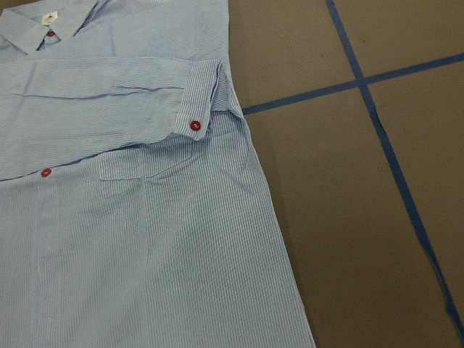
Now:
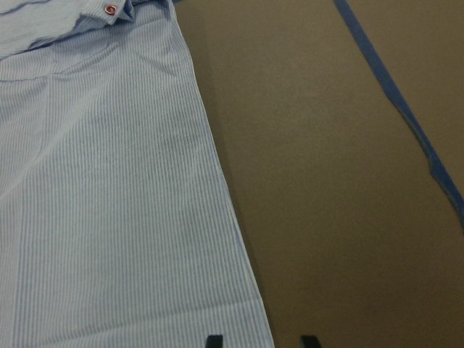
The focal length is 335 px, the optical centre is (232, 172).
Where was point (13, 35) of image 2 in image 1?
[101, 128]
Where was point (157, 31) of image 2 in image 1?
[233, 145]
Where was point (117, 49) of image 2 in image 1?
[200, 159]
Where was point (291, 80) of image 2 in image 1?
[347, 214]
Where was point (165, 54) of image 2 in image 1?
[243, 172]
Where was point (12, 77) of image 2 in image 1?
[110, 176]
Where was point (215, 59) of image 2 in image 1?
[285, 182]
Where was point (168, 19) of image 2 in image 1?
[241, 134]
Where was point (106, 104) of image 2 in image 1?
[198, 216]
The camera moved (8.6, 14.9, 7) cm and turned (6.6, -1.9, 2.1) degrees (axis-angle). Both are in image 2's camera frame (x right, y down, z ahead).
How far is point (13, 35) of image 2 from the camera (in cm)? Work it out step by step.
In image 1: (101, 128)
Lens distortion: small
With the camera's turn undone = (101, 128) rotated by (-6.6, 1.9, -2.1) degrees = (114, 172)
Disparity in y = 172 − 35 = 137 px
Pixels from centre = 172 − 172 = 0 px
Depth = (focal length × move down − pixels from centre × move ahead) ÷ disparity = (335 × 14.9 − 0 × 7) ÷ 137 = (4991.5 − 0) ÷ 137 = 4991.5 ÷ 137 = 36.4 cm
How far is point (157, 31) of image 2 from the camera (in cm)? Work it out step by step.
In image 1: (233, 145)
Lens distortion: small
With the camera's turn undone = (233, 145) rotated by (-6.6, 1.9, -2.1) degrees = (244, 183)
Disparity in y = 183 − 31 = 152 px
Pixels from centre = 183 − 172 = 11 px
Depth = (focal length × move down − pixels from centre × move ahead) ÷ disparity = (335 × 14.9 − 11 × 7) ÷ 152 = (4991.5 − 77) ÷ 152 = 4914.5 ÷ 152 = 32.3 cm
